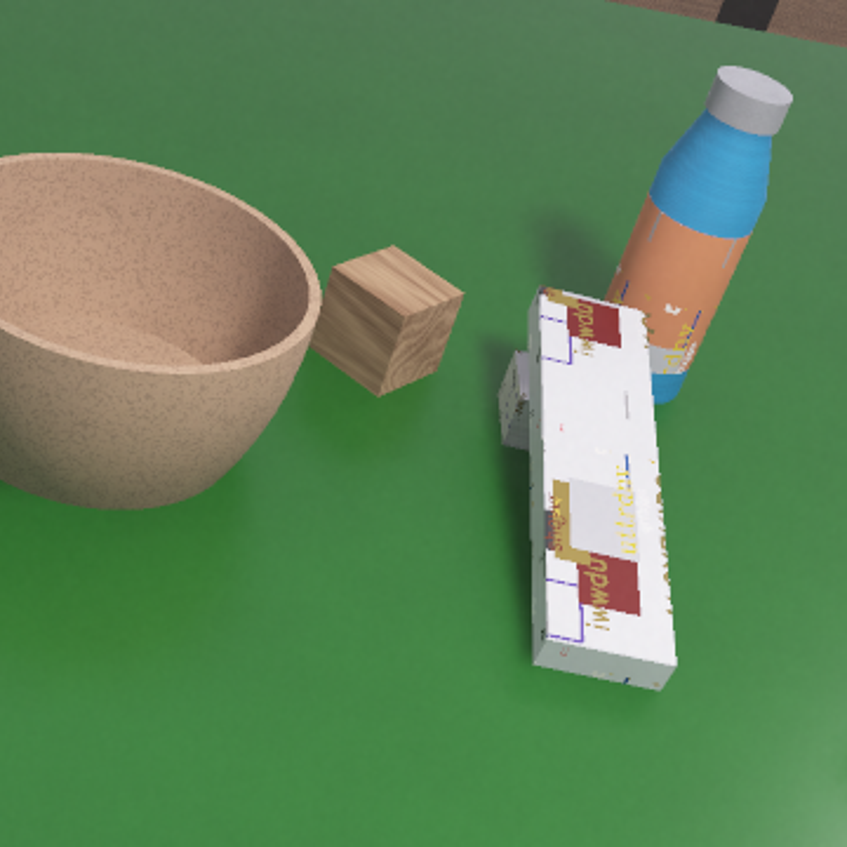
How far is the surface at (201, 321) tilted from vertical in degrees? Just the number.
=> 18
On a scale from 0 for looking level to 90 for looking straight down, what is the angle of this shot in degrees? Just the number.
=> 33
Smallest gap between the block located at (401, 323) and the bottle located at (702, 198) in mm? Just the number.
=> 70
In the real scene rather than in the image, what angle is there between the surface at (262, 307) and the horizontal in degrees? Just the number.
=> 81
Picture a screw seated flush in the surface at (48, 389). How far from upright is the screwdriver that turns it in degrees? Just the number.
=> 86
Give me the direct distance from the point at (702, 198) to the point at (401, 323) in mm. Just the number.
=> 125
